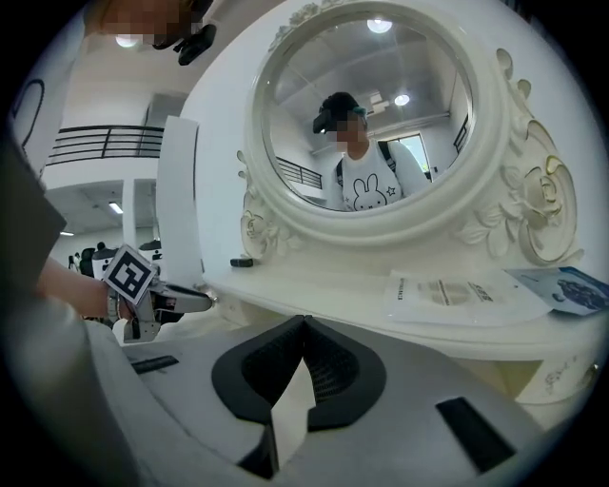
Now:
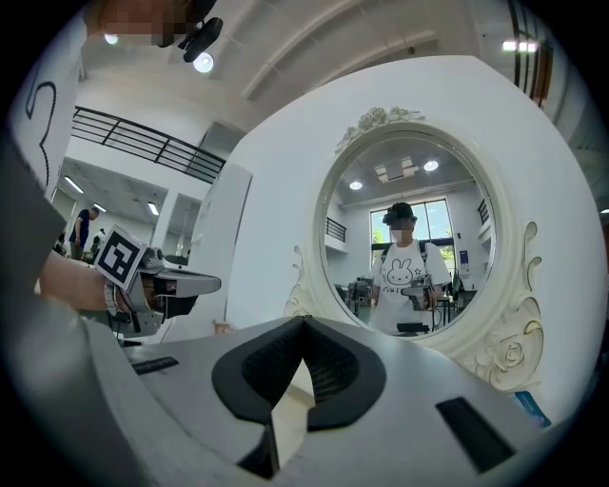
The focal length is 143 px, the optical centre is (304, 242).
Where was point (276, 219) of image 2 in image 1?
[222, 146]
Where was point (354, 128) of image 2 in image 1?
[285, 26]
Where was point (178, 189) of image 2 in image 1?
[133, 176]
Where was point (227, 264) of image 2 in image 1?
[193, 223]
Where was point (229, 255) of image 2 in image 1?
[192, 212]
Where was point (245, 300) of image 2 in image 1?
[214, 248]
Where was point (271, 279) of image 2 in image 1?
[227, 208]
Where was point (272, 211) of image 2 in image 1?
[218, 141]
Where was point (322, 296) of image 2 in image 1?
[270, 187]
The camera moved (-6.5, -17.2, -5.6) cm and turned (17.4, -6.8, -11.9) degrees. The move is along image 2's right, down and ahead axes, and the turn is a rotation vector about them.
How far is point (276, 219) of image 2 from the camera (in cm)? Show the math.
Match in image 1: (222, 146)
Lens distortion: too large to triangulate
Depth: about 66.5 cm
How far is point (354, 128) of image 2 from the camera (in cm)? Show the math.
Match in image 1: (285, 26)
Lens distortion: too large to triangulate
Depth: about 38.7 cm
